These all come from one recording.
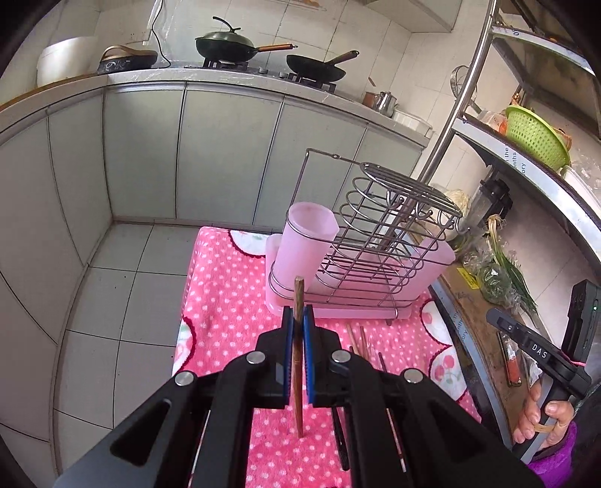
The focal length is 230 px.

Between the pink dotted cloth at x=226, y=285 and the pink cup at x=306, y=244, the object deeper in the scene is the pink dotted cloth.
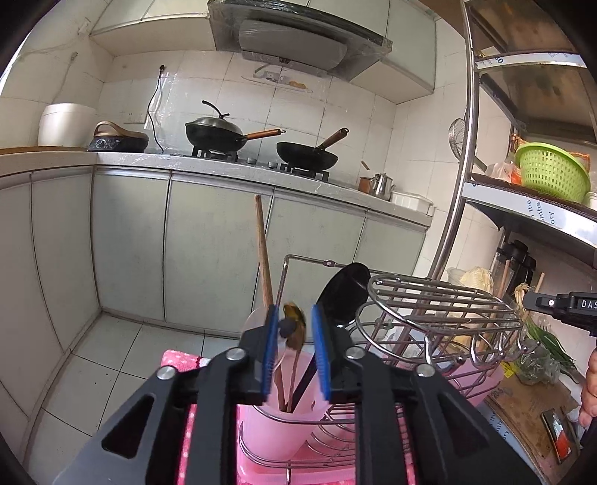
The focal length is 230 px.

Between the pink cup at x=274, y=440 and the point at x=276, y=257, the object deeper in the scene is the point at x=276, y=257.
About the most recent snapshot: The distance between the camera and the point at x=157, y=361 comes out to 0.747 m.
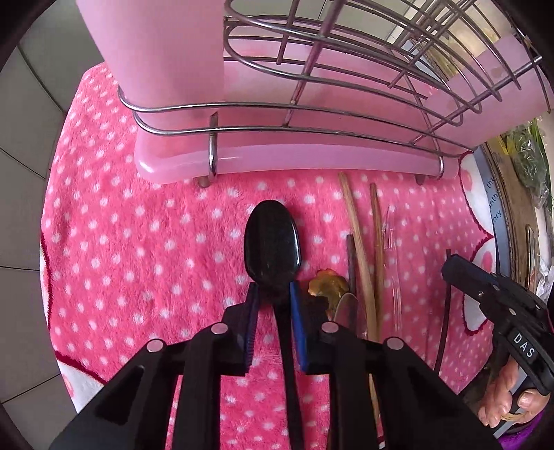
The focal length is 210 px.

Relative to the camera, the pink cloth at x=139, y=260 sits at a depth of 0.116 m.
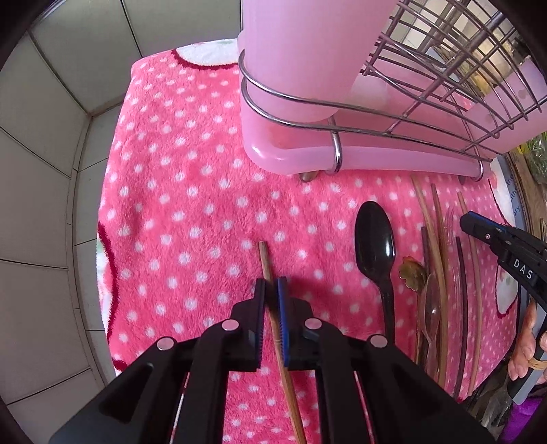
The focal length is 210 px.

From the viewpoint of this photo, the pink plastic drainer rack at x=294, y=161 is 0.110 m away.
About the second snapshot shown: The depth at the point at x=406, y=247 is 1.033 m.
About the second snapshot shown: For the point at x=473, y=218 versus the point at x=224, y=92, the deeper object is the point at x=224, y=92.
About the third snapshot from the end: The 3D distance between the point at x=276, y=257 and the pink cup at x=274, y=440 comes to 0.799 m.
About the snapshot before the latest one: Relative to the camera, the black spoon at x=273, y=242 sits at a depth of 0.124 m.
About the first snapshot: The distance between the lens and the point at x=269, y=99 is 0.752 m.
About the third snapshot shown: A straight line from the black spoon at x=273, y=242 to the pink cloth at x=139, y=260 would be 0.087 m long.
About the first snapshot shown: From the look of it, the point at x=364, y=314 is 0.358 m from the camera.
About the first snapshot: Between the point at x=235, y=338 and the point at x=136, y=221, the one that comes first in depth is the point at x=235, y=338.
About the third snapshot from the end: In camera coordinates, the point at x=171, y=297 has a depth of 0.879 m.
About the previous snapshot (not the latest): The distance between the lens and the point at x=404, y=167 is 0.129 m.
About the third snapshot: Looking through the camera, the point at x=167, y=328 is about 0.112 m away.
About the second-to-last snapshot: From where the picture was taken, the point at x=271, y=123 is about 0.105 m away.
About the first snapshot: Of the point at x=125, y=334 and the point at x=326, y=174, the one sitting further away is the point at x=326, y=174.
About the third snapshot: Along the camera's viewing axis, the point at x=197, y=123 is 0.095 m out.
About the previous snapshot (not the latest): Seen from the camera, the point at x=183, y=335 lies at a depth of 0.113 m.
